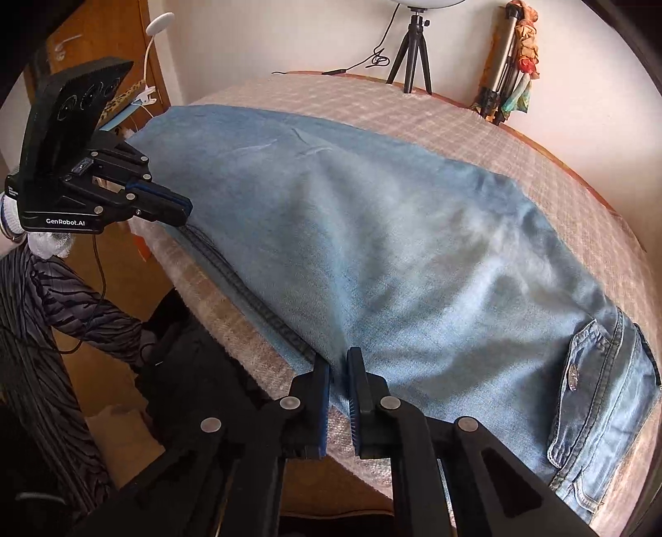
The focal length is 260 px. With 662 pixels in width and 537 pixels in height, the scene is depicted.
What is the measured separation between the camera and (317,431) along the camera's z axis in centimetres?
6.4

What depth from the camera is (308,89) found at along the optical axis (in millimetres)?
410

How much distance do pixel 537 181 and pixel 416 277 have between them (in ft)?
0.983

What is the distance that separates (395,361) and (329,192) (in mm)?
132

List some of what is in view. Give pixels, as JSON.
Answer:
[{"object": "folded stand", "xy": [509, 70]}, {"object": "tripod", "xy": [409, 60]}]

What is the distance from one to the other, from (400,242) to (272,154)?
161 mm

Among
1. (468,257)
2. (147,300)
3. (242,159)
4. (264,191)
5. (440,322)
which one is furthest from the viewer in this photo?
(147,300)

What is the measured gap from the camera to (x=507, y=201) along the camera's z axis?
192 mm

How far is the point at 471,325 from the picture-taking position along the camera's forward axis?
13.3 centimetres

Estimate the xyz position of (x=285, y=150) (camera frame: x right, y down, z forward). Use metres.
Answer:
(-0.049, -0.136, 0.230)

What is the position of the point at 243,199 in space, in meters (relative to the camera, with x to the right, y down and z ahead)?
(-0.074, -0.069, 0.191)

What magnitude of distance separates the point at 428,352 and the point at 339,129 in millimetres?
265

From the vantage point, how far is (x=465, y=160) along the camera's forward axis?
0.256m

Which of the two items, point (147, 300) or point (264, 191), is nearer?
point (264, 191)

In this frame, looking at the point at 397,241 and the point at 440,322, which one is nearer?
the point at 440,322

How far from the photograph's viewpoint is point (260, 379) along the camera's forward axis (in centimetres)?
13.7

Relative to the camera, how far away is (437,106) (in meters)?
0.373

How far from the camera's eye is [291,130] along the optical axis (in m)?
0.262
